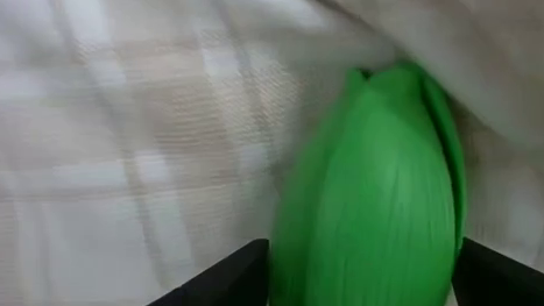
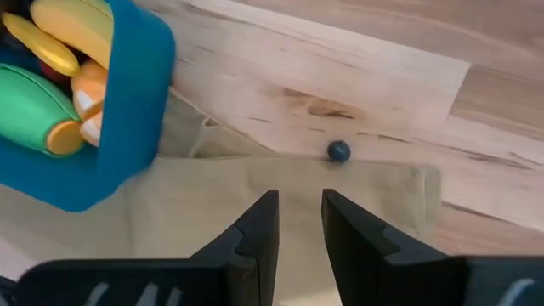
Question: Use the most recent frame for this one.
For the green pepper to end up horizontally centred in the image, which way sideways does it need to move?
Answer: Right.

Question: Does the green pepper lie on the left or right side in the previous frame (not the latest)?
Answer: Right.

